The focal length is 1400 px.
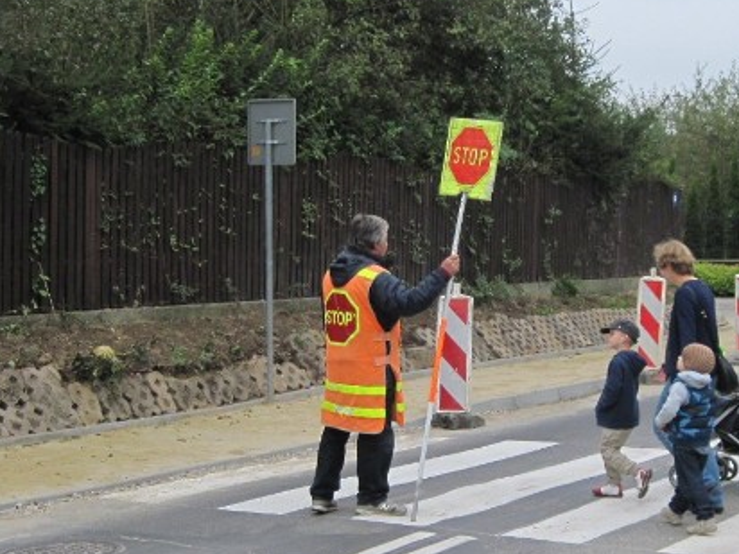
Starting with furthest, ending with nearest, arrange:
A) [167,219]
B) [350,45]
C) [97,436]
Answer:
1. [350,45]
2. [167,219]
3. [97,436]

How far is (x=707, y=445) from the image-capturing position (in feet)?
28.5

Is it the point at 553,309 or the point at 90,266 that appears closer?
the point at 90,266

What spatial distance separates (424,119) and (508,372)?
196 inches

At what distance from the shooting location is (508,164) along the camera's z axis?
79.5 ft

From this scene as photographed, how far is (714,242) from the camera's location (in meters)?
47.7

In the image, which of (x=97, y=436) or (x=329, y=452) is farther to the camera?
(x=97, y=436)

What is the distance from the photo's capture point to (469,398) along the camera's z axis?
14941 millimetres

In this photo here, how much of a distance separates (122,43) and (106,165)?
365cm

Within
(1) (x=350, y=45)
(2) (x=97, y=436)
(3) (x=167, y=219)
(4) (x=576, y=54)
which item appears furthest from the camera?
(4) (x=576, y=54)

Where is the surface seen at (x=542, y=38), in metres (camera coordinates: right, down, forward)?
(3.25, -4.47, 26.27)

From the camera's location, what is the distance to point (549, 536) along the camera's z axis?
8.65 meters

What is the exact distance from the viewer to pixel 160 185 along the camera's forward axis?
1643cm

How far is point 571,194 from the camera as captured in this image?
25221mm

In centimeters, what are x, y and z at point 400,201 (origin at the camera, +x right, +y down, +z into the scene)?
(47, -110, 2069)

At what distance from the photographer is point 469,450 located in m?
12.5

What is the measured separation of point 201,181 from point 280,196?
158 centimetres

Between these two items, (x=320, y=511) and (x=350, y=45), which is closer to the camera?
(x=320, y=511)

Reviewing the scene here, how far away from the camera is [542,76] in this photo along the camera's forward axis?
2475 centimetres

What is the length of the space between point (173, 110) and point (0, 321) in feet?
13.2

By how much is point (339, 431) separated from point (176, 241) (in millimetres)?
7710

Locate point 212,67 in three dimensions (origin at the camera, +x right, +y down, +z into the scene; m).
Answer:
(-1.95, -2.62, 17.91)

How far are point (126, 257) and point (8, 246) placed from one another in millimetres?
1671
